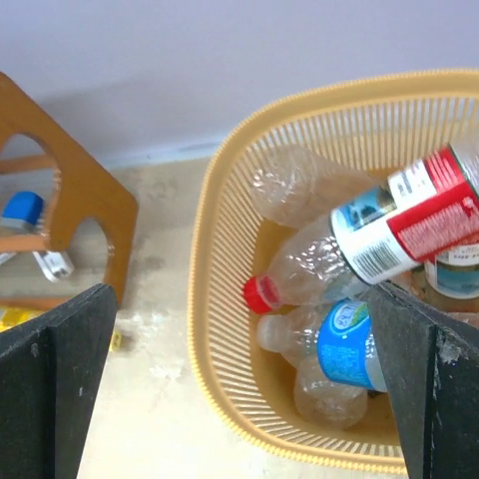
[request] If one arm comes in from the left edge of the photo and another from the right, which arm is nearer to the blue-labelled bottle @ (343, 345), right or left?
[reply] Right.
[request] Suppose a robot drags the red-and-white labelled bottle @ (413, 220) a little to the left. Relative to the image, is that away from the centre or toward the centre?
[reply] Toward the centre.
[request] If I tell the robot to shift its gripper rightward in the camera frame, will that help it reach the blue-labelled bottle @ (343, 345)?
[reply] Yes.
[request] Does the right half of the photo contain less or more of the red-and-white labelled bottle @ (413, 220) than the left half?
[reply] More.
